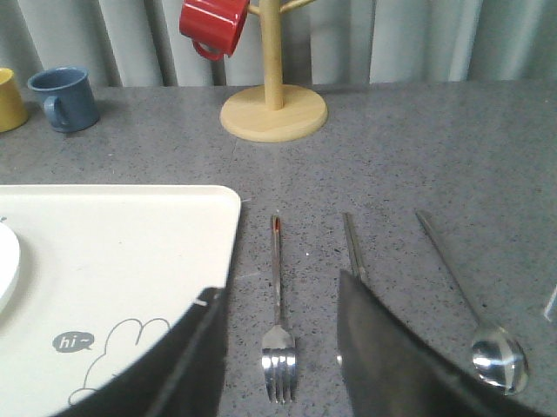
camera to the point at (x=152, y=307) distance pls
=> 35.5 cm.
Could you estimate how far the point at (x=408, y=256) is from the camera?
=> 38.6 cm.
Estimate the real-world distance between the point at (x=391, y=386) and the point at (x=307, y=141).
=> 48.3 cm.
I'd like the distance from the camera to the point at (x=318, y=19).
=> 62.0 cm.
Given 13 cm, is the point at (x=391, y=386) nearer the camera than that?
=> Yep.
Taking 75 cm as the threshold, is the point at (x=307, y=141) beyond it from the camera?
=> Nope.
